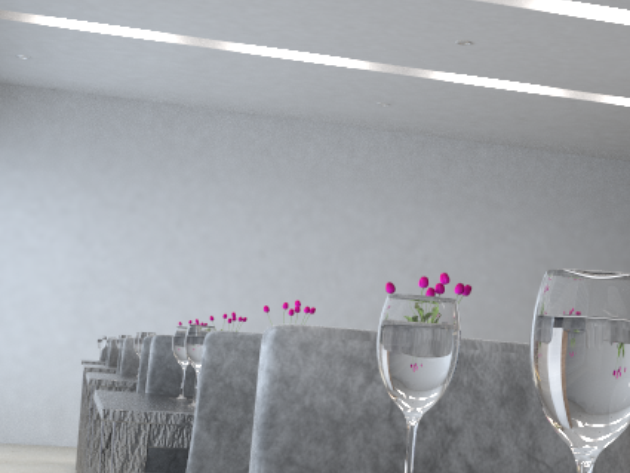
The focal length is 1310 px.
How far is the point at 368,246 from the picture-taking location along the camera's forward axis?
9.91 m

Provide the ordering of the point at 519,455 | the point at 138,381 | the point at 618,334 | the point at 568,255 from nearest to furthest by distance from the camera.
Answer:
the point at 618,334
the point at 519,455
the point at 138,381
the point at 568,255

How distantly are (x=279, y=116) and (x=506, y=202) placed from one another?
1.88 metres

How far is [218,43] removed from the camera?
7.85 meters

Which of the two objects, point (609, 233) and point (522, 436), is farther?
point (609, 233)

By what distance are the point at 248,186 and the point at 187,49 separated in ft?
6.61

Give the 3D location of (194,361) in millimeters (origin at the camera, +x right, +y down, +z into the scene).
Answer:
(-202, 213, 2274)

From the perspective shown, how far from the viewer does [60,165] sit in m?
9.57

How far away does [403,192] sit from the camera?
999 centimetres

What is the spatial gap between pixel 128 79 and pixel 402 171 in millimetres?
2224

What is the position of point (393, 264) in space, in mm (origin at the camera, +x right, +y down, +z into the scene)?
(599, 213, 9941)

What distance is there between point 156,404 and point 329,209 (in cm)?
764

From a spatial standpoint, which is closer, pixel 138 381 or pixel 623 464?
pixel 623 464

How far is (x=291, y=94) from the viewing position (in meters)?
8.96

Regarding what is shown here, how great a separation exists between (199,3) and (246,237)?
10.3 ft

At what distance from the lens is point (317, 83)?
28.0 ft

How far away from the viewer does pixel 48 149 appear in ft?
31.4

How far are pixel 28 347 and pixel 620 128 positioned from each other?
4408 millimetres

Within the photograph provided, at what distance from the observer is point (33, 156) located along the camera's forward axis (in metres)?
9.54

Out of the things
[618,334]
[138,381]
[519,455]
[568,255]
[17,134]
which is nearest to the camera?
[618,334]

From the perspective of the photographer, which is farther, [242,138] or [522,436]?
[242,138]

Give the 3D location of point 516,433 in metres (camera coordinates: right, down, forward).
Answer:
(0.19, 0.19, 1.23)

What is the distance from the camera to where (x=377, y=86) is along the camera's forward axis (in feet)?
27.7
